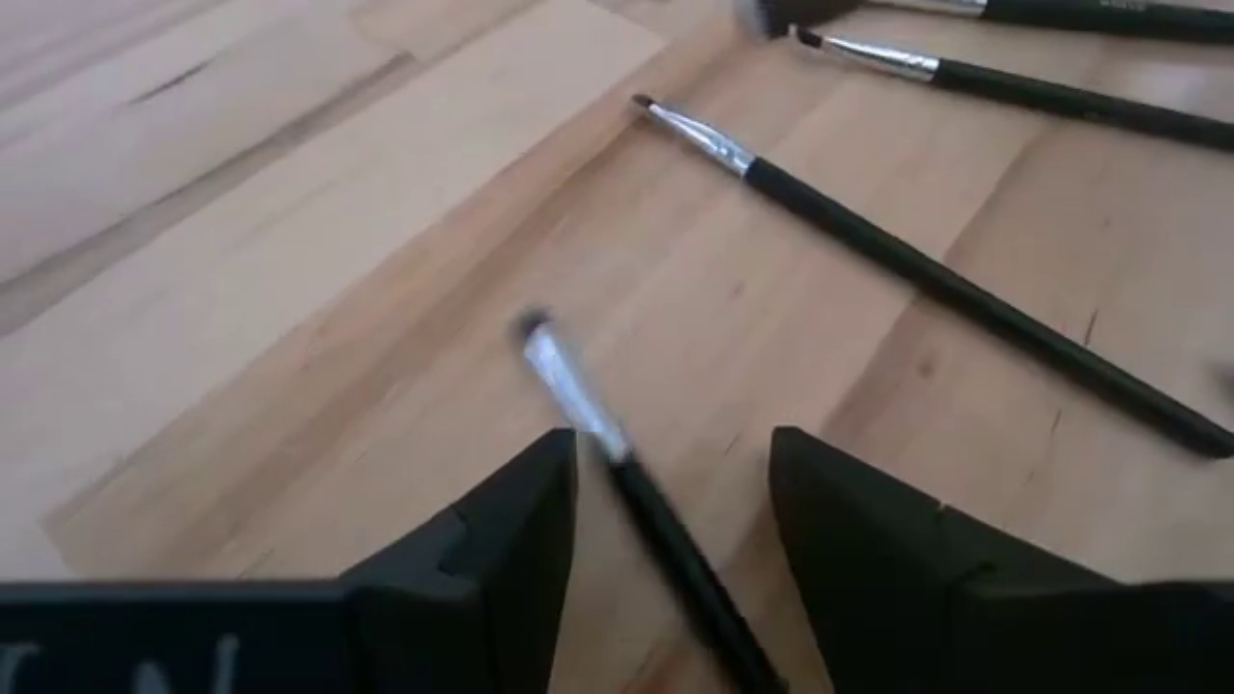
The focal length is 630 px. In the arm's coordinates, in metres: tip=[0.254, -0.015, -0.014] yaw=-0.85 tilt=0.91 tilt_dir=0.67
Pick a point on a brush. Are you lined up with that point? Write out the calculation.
Brush: at (1128, 394)
Where the gripper would land, going straight down: (678, 466)
Offset right in the picture ≈ 0.086 m
Offset up in the picture ≈ 0.013 m
Picture right, in the arm's axes = (cos(yaw), sin(yaw)) = (cos(-0.85), sin(-0.85)) = (0.660, -0.751)
Picture up, in the arm's axes = (-sin(yaw), cos(yaw)) = (0.751, 0.660)
Move = offset right * picture right + offset up * picture up = 0.086 * (0.660, -0.751) + 0.013 * (0.751, 0.660) = (0.067, -0.056) m
Goal = tip + move = (0.254, -0.015) + (0.067, -0.056) = (0.321, -0.071) m
Distance to move = sqrt(0.067^2 + (-0.056)^2) = 0.087 m
Lined up (within 0.02 m)? 0.087 >= 0.02, so no
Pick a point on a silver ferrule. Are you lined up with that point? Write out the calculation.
Silver ferrule: at (546, 353)
Where the gripper would land, going straight down: (678, 466)
Offset right in the picture ≈ -0.025 m
Offset up in the picture ≈ 0.022 m
Picture right, in the arm's axes = (cos(yaw), sin(yaw)) = (cos(-0.85), sin(-0.85)) = (0.660, -0.751)
Picture up, in the arm's axes = (-sin(yaw), cos(yaw)) = (0.751, 0.660)
Move = offset right * picture right + offset up * picture up = -0.025 * (0.660, -0.751) + 0.022 * (0.751, 0.660) = (0.000, 0.033) m
Goal = tip + move = (0.254, -0.015) + (0.000, 0.033) = (0.254, 0.018) m
Distance to move = sqrt(0.000^2 + 0.033^2) = 0.033 m
Lined up (within 0.02 m)? 0.033 >= 0.02, so no
